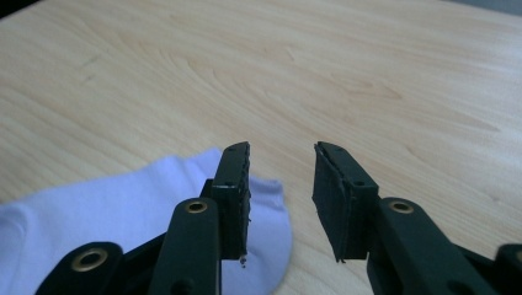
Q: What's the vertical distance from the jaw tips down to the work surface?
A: 6.0cm.
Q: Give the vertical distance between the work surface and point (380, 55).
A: 0.0cm.
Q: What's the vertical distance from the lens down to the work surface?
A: 15.6cm.
